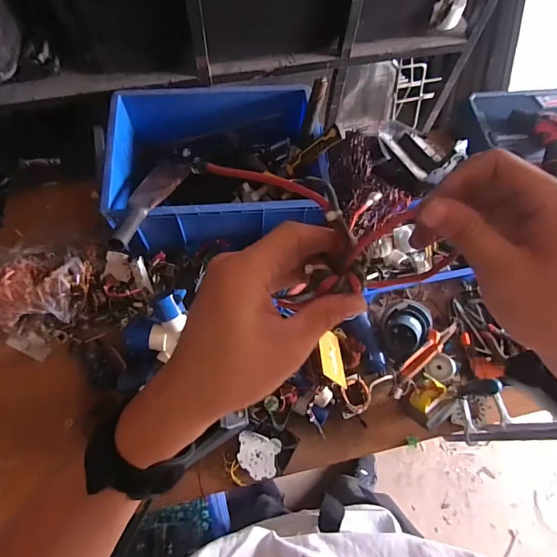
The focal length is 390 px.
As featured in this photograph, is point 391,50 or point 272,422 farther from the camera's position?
point 391,50

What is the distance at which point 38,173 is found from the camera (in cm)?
142.5

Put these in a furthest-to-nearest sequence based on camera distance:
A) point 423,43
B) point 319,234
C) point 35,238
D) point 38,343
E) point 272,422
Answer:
point 423,43 > point 35,238 > point 38,343 > point 272,422 > point 319,234

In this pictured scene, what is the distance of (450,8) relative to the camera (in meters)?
1.02

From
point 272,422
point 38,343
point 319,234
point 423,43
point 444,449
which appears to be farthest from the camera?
point 444,449

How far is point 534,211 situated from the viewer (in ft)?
0.64

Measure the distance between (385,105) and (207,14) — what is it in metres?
0.87

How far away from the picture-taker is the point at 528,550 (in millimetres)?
1401

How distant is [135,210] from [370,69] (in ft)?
3.57

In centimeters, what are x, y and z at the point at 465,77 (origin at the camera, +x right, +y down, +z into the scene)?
(87.6, -94.1, 181.2)

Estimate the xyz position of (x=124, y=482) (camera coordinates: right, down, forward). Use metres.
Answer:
(-0.088, 0.117, 0.222)

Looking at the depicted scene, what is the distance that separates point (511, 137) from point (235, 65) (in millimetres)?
735

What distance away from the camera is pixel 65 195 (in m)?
1.03

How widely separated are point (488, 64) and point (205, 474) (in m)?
1.95

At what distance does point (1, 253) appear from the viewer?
0.92 m

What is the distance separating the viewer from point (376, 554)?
42.1 centimetres

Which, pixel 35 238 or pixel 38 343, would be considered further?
pixel 35 238

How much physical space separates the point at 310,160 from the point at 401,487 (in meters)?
1.23

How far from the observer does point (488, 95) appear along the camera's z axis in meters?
1.10

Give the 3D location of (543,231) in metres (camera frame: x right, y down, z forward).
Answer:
(0.131, -0.023, 0.192)

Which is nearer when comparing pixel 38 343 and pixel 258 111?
pixel 38 343

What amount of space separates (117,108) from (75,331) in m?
0.52

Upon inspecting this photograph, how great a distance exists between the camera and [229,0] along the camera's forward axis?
2.704ft
